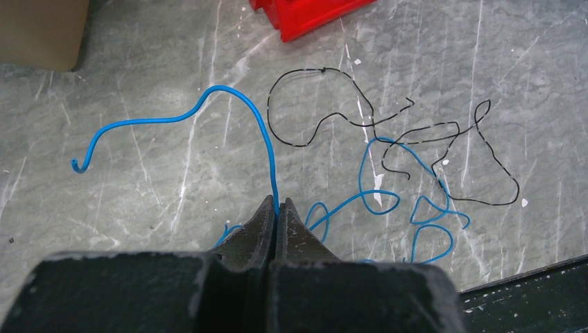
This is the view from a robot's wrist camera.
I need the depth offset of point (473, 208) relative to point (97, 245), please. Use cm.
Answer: Just about 7.1 centimetres.
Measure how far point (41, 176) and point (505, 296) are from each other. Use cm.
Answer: About 45.7 centimetres apart.
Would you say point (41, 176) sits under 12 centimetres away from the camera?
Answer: no
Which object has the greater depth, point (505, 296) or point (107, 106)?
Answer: Farther: point (505, 296)
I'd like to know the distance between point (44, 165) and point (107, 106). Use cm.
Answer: Somewhere around 7.0 centimetres.
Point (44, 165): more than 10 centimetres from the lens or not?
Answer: yes
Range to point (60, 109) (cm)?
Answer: Estimated at 25.5 centimetres.
